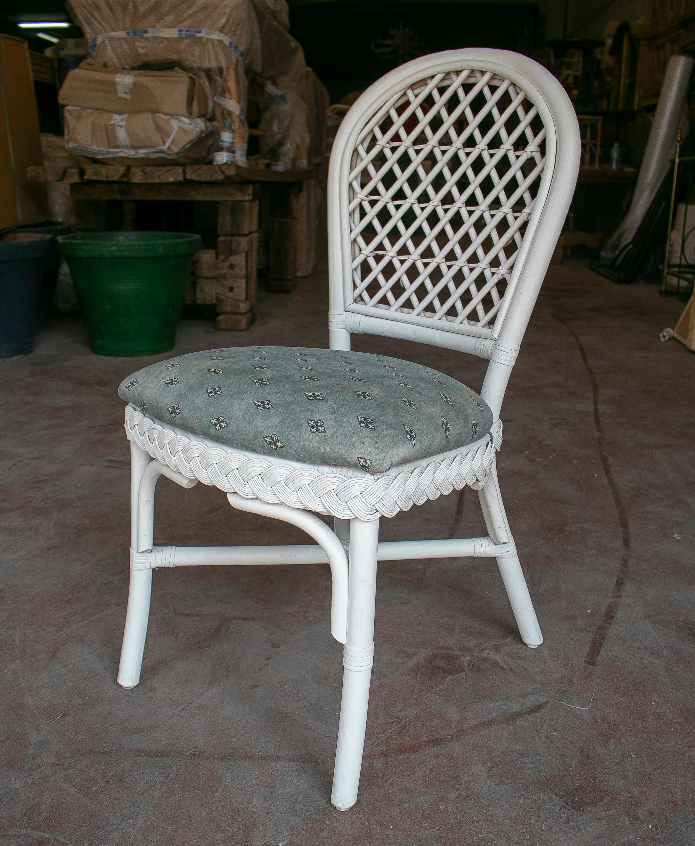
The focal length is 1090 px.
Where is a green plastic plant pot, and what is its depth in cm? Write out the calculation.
Pixel: (129, 286)
Opposite edges: (121, 232), (141, 354)
Size in the image = sqrt((141 - 121)^2 + (354 - 232)^2) = 124 px
Physical size: about 37.2 cm
Depth = focal length * physical size / size in the image = 1090 * 37.2 / 124 = 327.0 cm
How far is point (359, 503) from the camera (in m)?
1.74
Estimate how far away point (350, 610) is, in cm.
178.0
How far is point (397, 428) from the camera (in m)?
1.75
